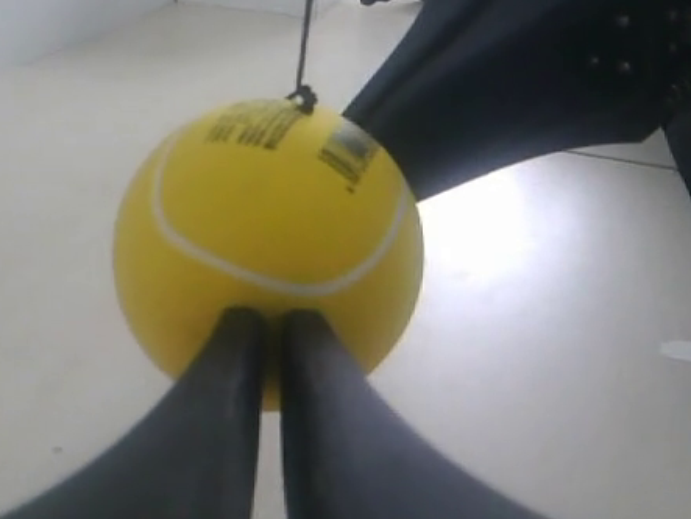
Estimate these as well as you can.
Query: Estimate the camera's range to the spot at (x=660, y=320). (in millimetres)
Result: It's 506 mm away.
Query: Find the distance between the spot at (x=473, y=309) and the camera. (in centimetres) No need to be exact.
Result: 49 cm, roughly.
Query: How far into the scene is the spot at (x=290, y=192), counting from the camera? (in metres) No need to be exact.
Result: It's about 0.13 m away.
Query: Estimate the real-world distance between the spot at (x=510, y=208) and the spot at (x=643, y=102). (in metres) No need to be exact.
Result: Somewhere around 0.44 m.
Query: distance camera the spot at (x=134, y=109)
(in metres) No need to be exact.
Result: Approximately 0.75 m.
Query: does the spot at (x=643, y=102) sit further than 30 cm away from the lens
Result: No
